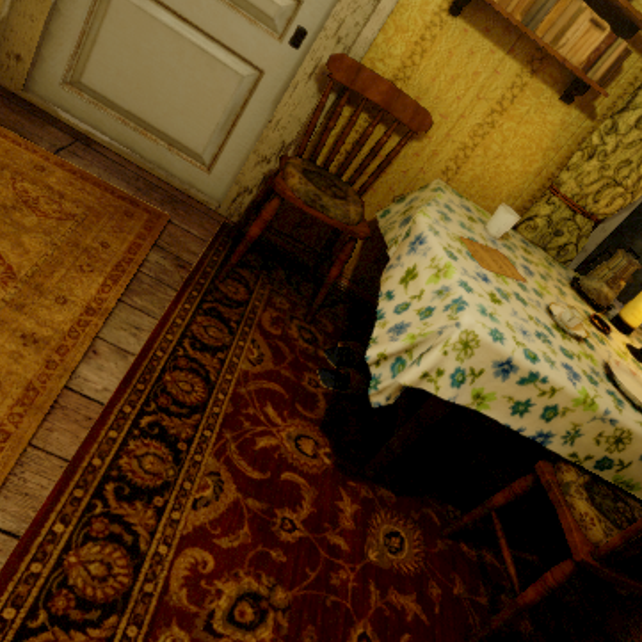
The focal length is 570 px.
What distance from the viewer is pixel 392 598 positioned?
76.6 inches

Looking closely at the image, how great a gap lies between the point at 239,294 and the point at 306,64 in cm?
114

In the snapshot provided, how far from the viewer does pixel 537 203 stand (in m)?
2.80

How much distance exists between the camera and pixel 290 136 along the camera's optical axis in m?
2.87

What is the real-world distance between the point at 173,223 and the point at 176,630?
6.13ft

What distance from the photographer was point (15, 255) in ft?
7.04

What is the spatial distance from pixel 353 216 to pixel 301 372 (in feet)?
2.40

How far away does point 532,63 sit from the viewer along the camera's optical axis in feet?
8.34

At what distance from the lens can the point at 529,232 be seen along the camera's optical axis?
2.84 metres

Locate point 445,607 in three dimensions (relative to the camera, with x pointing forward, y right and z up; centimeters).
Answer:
(204, 45, -100)

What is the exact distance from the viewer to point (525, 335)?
6.14 ft

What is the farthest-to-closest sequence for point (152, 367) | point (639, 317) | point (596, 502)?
1. point (639, 317)
2. point (152, 367)
3. point (596, 502)

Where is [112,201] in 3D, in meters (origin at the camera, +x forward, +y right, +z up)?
(2.69, -0.94, 0.56)

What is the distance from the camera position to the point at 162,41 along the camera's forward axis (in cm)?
274

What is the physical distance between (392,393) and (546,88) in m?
1.77

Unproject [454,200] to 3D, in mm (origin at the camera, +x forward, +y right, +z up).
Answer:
(2625, 641, 582)

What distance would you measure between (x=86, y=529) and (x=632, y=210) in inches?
112

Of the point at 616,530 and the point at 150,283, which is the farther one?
the point at 150,283

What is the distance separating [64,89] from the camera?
293 cm

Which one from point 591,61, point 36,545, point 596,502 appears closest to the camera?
point 36,545

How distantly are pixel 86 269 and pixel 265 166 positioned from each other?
1110mm

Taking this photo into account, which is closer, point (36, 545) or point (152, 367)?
point (36, 545)
